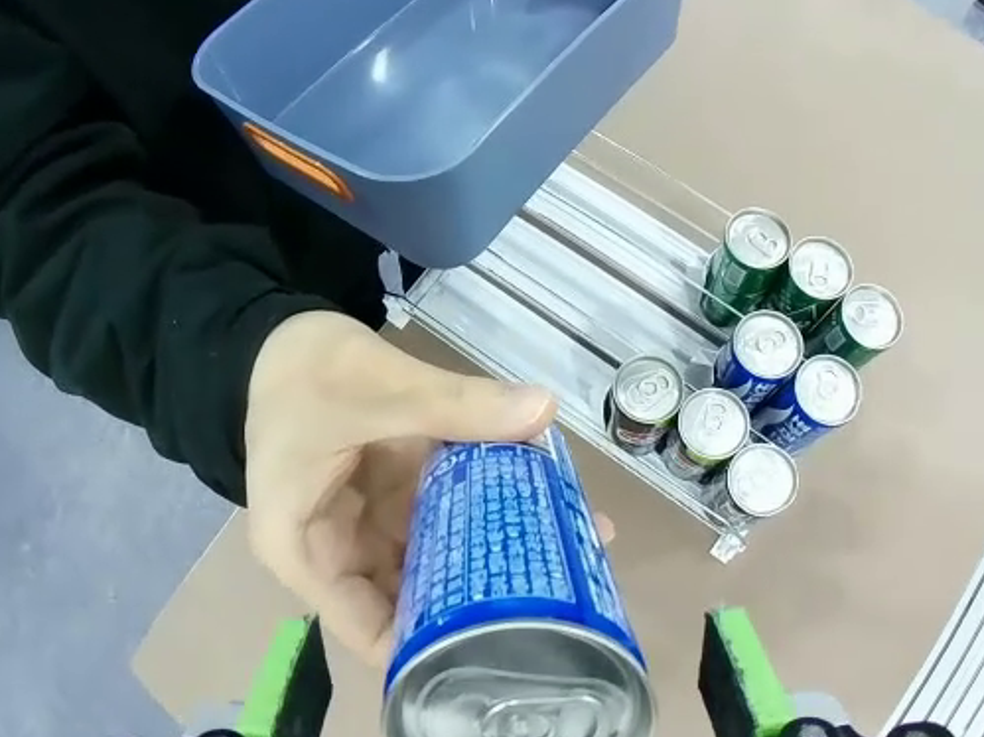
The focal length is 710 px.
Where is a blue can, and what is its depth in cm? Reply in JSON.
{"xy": [509, 621], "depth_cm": 11.8}
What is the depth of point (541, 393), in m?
0.205
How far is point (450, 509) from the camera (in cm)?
16.4
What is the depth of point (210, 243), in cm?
29.6
